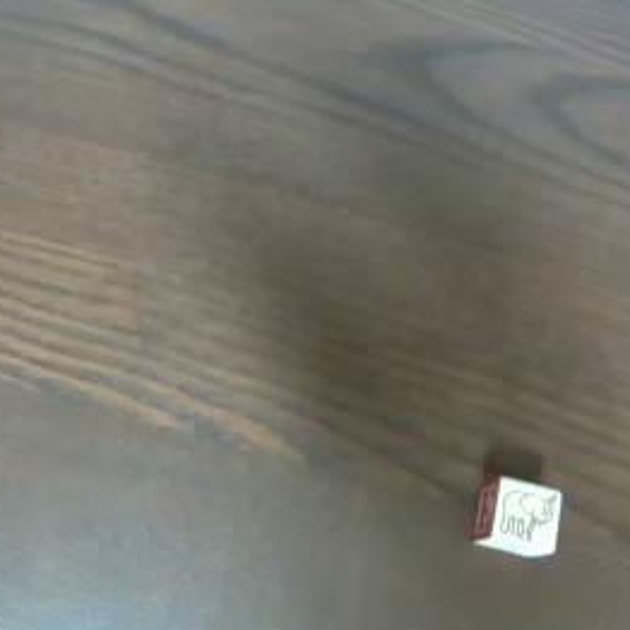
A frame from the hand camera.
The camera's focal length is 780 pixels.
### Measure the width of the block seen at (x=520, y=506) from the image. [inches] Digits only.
1.4

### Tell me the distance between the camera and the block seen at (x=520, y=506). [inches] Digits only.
14.3

